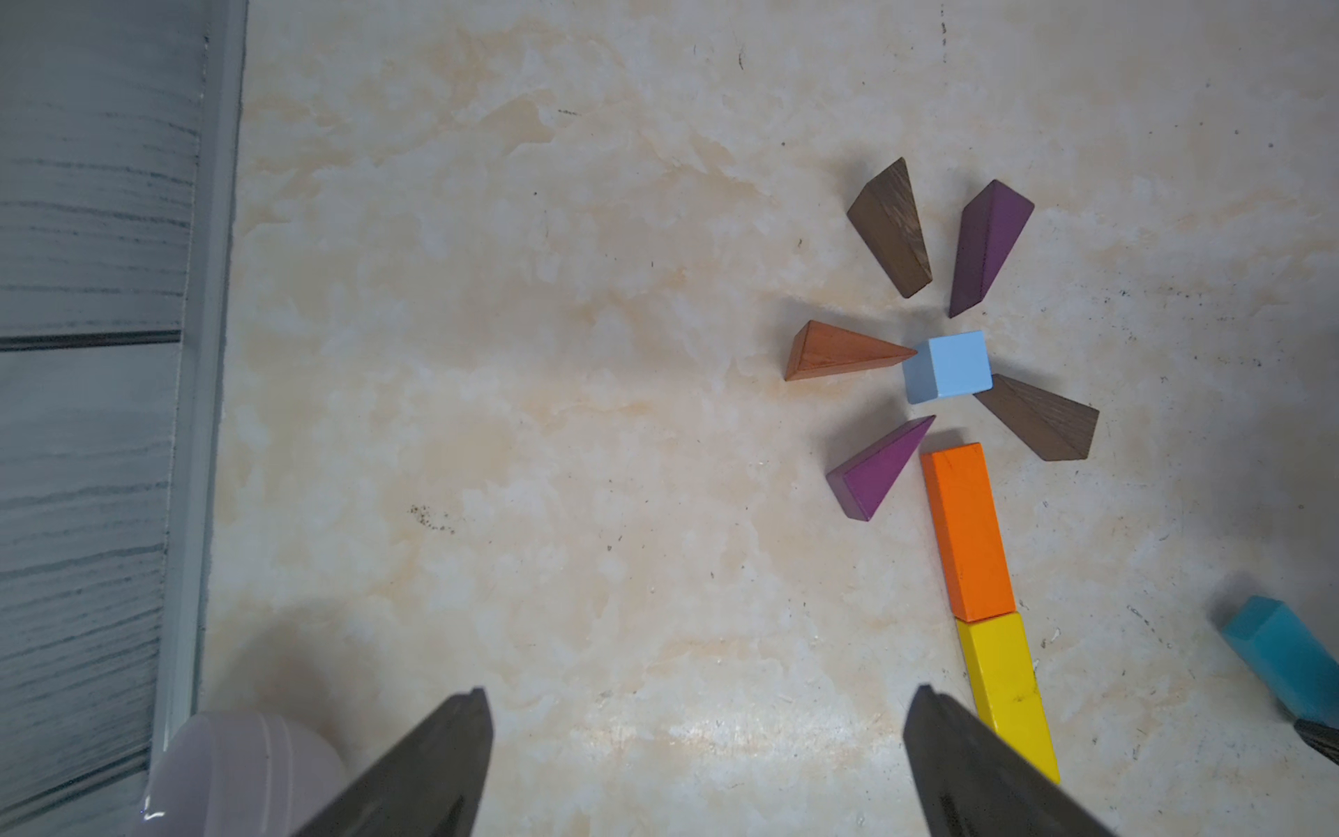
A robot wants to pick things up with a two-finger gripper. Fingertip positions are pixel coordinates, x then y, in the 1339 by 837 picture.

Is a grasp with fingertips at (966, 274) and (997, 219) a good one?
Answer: No

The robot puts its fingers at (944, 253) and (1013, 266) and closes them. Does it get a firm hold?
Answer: Yes

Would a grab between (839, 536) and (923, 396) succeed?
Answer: No

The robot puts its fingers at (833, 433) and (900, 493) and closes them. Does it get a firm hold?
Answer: Yes

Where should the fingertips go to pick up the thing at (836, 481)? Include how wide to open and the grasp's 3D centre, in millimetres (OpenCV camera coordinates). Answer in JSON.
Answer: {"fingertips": [[842, 433], [901, 482]], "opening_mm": 41, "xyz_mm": [103, 7, 260]}

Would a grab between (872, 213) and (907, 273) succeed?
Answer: No

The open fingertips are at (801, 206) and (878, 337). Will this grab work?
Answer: No

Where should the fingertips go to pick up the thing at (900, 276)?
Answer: [[852, 178], [922, 311]]

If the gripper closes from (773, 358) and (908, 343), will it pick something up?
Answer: No

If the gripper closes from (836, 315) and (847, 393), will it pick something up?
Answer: Yes

